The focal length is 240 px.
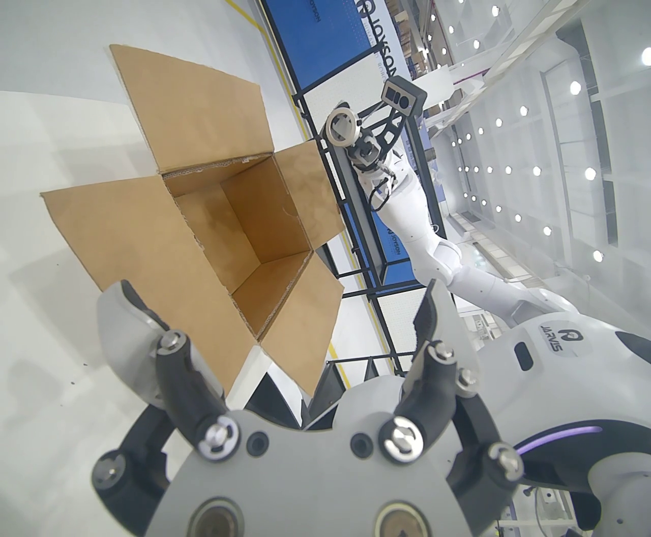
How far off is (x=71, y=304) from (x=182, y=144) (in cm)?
23.3

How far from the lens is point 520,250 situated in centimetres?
476.1

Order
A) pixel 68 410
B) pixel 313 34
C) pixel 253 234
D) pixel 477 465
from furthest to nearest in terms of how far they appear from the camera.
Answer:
1. pixel 313 34
2. pixel 253 234
3. pixel 68 410
4. pixel 477 465

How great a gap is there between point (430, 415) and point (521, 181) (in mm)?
6129

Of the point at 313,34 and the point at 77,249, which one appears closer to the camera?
the point at 77,249

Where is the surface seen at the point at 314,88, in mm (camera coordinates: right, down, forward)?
(35, -2217, 2856)

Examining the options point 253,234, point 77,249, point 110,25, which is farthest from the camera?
point 110,25

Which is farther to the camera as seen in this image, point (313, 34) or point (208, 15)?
point (313, 34)

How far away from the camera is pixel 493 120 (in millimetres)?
4596

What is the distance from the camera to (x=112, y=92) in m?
1.027

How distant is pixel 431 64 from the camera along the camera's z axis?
163.15 inches

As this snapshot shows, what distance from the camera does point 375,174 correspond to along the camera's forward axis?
1.566ft

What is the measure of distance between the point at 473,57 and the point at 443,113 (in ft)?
4.162

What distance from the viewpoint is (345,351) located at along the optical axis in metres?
2.541

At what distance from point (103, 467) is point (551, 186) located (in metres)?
5.721

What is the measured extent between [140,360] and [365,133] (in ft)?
1.372

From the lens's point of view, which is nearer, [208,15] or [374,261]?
[374,261]

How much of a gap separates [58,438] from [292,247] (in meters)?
0.483

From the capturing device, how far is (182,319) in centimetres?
21.8

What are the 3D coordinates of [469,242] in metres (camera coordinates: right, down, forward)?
(3.576, -0.691, 5.395)

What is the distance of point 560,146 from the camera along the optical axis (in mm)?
3424

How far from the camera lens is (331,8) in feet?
8.167

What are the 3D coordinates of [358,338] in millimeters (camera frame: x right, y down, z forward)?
(566, 794, 2929)
